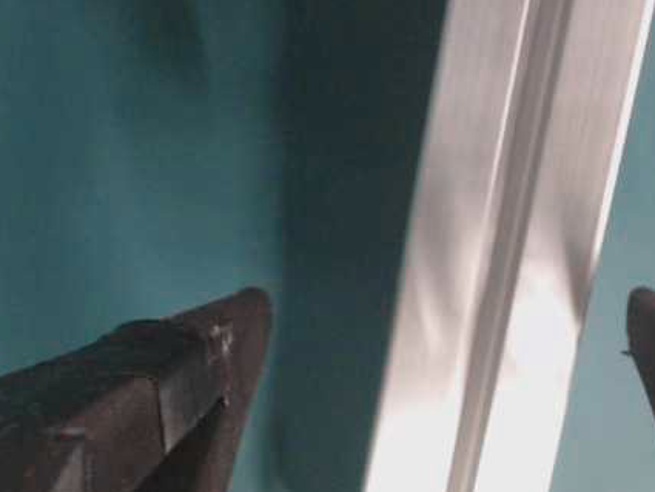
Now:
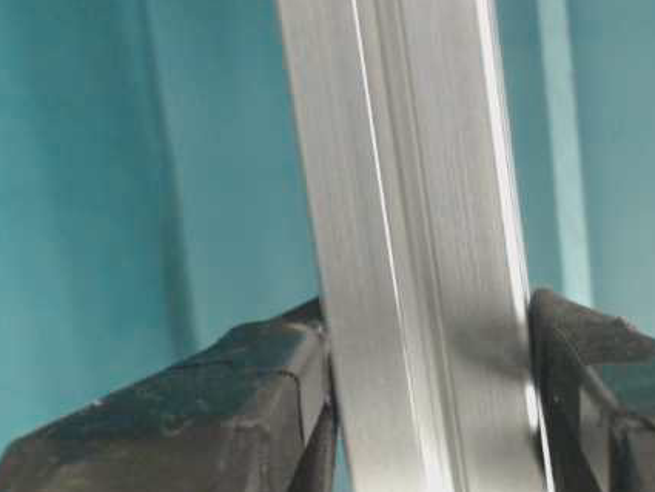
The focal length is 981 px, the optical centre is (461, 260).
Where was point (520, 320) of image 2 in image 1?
moved
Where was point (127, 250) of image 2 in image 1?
out of view
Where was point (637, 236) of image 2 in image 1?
out of view
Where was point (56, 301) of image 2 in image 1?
out of view
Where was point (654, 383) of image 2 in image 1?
on the gripper
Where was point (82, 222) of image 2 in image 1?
out of view
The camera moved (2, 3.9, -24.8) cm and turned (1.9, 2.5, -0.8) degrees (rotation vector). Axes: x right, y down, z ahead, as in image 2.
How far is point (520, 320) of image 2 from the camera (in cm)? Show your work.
Match in image 1: it moved, so can't triangulate
Depth ≈ 14.5 cm
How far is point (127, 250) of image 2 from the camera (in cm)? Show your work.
Match in image 1: out of view, so can't triangulate
Depth ≈ 46.9 cm
